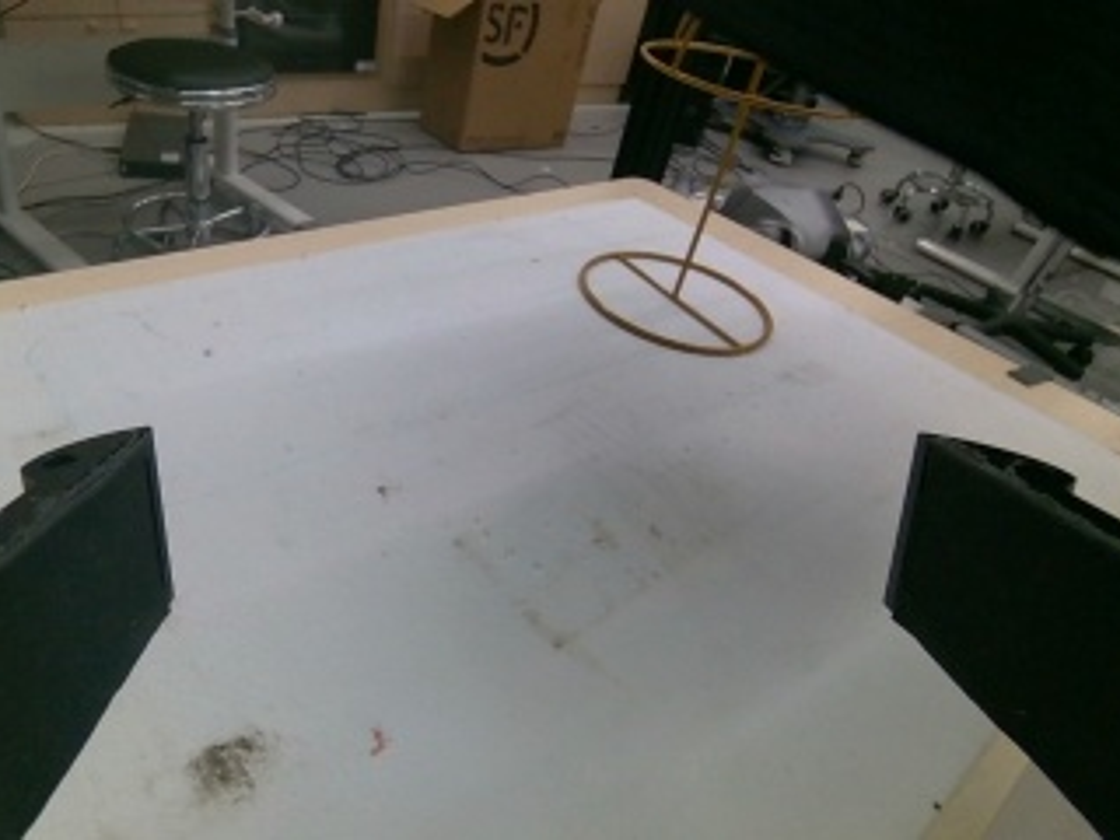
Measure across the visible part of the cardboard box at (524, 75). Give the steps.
Real span: about 58.0 cm
Edges: (428, 75), (579, 75)
Span in the image = 579 - 428 = 151 px
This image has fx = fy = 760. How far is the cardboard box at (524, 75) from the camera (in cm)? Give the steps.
Distance = focal length * real span / span in the image = 760 * 58.0 / 151 = 291.9 cm
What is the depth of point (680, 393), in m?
0.52
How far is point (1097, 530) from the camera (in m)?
0.07
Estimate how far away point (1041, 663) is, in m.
0.07
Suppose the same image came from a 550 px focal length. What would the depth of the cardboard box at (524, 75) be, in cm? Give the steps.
Distance = focal length * real span / span in the image = 550 * 58.0 / 151 = 211.3 cm
